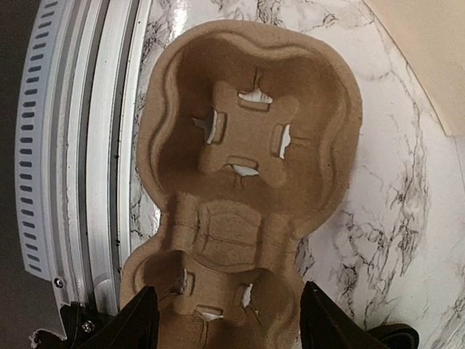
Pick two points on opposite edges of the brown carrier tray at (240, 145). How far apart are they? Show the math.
Real span ≈ 9.7 cm
Edge pixels: (138, 170), (332, 212)
Apparent span = √((332 - 138)² + (212 - 170)²) = 198 px
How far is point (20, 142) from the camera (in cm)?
16.8
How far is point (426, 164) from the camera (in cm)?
14.9
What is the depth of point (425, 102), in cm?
14.5
